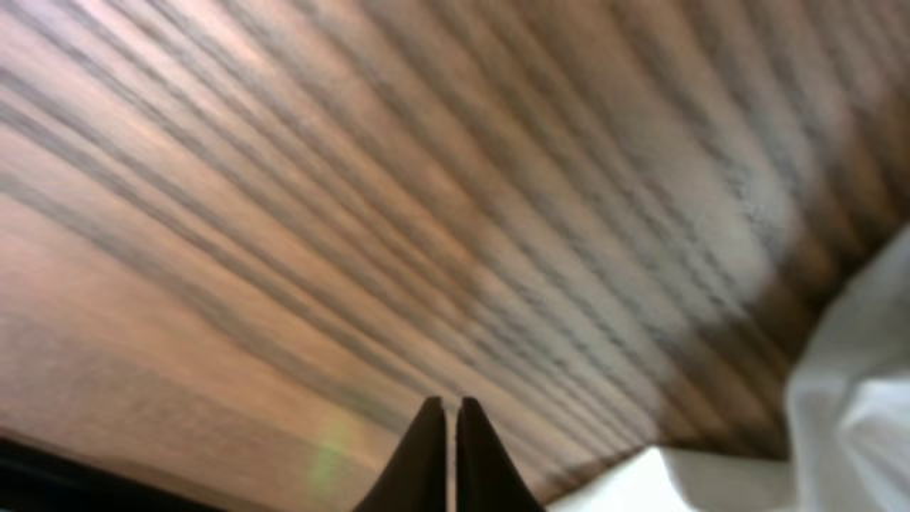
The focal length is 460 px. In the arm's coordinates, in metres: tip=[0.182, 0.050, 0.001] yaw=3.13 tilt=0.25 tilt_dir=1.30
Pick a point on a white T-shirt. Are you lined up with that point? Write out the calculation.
White T-shirt: pixel (853, 398)
Where the gripper would land: (456, 357)
Gap right in the image ≈ 0.089 m
Gap up in the image ≈ -0.002 m
Image right, in the arm's axes = (cos(yaw), sin(yaw)) = (cos(3.13), sin(3.13)) = (-1.000, 0.012)
Image up, in the arm's axes = (-sin(yaw), cos(yaw)) = (-0.012, -1.000)
Move = gap right · image right + gap up · image up = 0.089 · (-1.000, 0.012) + (-0.002) · (-0.012, -1.000) = (-0.089, 0.003) m
Goal = tip + move = (0.182, 0.050) + (-0.089, 0.003) = (0.093, 0.053) m
Distance to move = √((-0.089)² + 0.003²) = 0.089 m
Lined up (within 0.02 m)? 0.089 ≥ 0.02, so no
